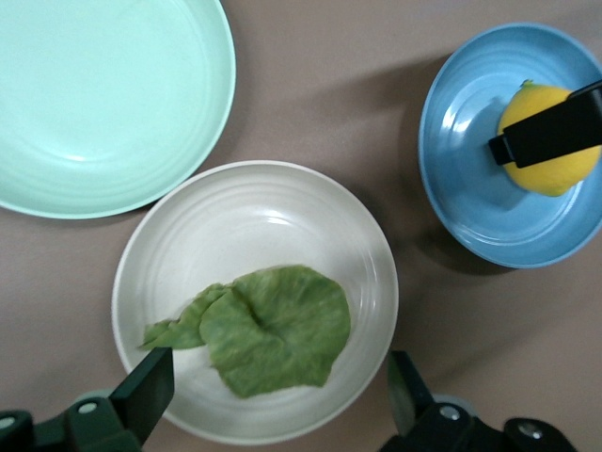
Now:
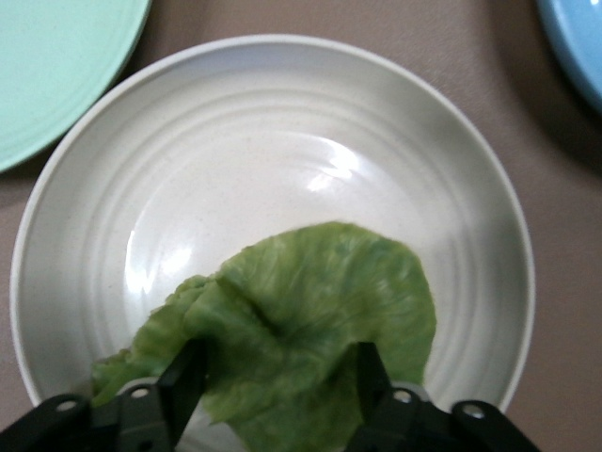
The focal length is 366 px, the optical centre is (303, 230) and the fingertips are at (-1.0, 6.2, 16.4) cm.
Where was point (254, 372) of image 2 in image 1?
[243, 343]
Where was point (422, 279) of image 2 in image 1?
[345, 302]
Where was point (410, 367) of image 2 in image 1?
[332, 353]
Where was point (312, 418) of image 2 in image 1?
[270, 373]
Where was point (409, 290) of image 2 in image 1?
[337, 307]
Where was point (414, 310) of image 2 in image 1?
[338, 318]
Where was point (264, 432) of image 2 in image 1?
[240, 377]
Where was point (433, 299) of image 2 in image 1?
[349, 314]
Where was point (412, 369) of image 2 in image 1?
[333, 354]
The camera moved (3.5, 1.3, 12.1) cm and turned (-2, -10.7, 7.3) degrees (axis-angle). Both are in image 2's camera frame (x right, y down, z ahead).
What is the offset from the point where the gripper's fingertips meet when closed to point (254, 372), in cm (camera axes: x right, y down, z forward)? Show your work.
Same point in image 1: (243, 343)
Lens distortion: small
With the camera's turn undone = (243, 343) rotated by (2, 10.7, -7.3) degrees = (326, 330)
Shift in x = 326 - 254 = 72 px
Pixels from centre = 326 - 303 = 23 px
Depth = (focal length * move right - pixels from centre * move ahead) / shift = (366 * 3.5 - 23 * 12.1) / 72 = (1281 - 278.3) / 72 = 1002.7 / 72 = 13.9 cm
Right of the camera = (x - centre x) * depth / focal length = (254 - 303) * 13.9 / 366 = -1.9 cm
Down from the camera = (y - centre y) * depth / focal length = (372 - 230) * 13.9 / 366 = 5.4 cm
Offset = (right, down, depth) - fingertips = (-1.9, 5.4, 13.9) - (-1.0, 6.2, 16.4) = (-0.9, -0.8, -2.5) cm
Between the fingers? maybe
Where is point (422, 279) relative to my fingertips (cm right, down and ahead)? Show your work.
Same point in image 1: (345, 302)
Lens distortion: small
With the camera's turn undone = (345, 302) rotated by (2, 10.7, -7.3) degrees = (424, 281)
Shift in x = 424 - 422 = 2 px, too small to triangulate
Depth: about 15.0 cm
Right of the camera = (x - centre x) * depth / focal length = (422 - 303) * 15.0 / 366 = 4.9 cm
Down from the camera = (y - centre y) * depth / focal length = (279 - 230) * 15.0 / 366 = 2.0 cm
Offset = (right, down, depth) - fingertips = (4.9, 2.0, 15.0) - (-1.0, 6.2, 16.4) = (5.9, -4.2, -1.4) cm
Between the fingers? no
